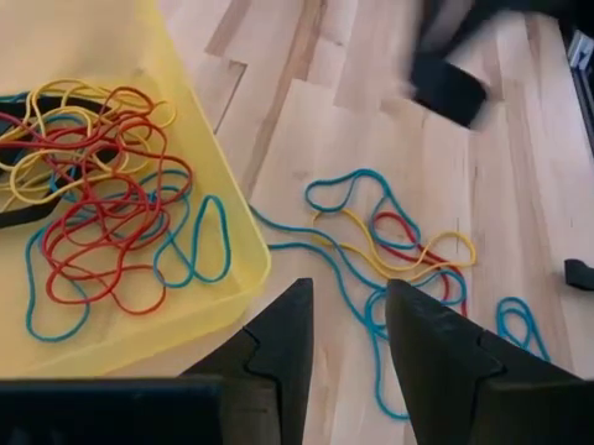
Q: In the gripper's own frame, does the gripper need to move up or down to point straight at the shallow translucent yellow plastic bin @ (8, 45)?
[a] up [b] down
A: a
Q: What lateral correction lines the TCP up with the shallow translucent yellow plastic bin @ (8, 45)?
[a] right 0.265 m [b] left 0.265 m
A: b
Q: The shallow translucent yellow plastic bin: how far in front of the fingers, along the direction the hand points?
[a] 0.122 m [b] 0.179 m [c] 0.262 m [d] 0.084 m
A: c
